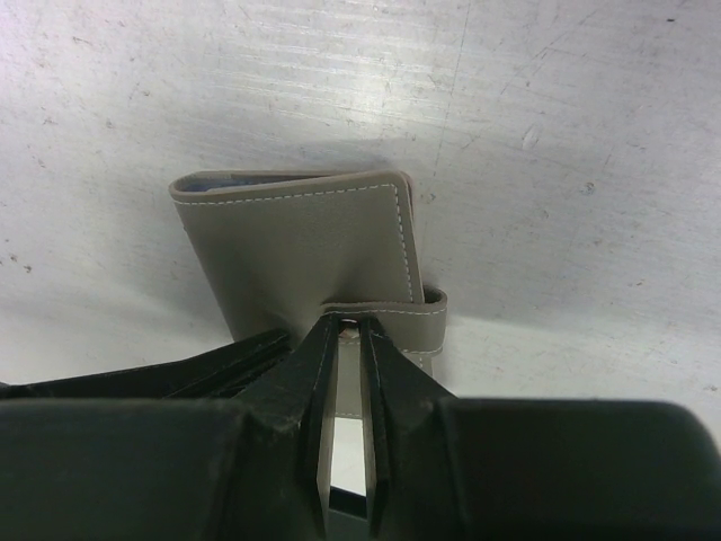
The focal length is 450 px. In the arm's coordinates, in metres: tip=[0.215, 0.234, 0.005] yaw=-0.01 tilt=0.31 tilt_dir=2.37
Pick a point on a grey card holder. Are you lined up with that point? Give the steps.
Grey card holder: pixel (294, 247)
Where the gripper would land: (359, 295)
Gap right in the picture ≈ -0.018 m
Gap up in the picture ≈ 0.028 m
Picture right, in the arm's axes = (cos(yaw), sin(yaw)) = (cos(-0.01), sin(-0.01)) = (1.000, -0.010)
Picture up, in the arm's axes = (-sin(yaw), cos(yaw)) = (0.010, 1.000)
Move = gap right * picture right + gap up * picture up = -0.018 * (1.000, -0.010) + 0.028 * (0.010, 1.000) = (-0.018, 0.028) m
Goal = tip + move = (0.215, 0.234) + (-0.018, 0.028) = (0.197, 0.262) m
Length of the move = sqrt((-0.018)^2 + 0.028^2) = 0.033 m
Lined up (within 0.02 m)? 0.033 >= 0.02, so no
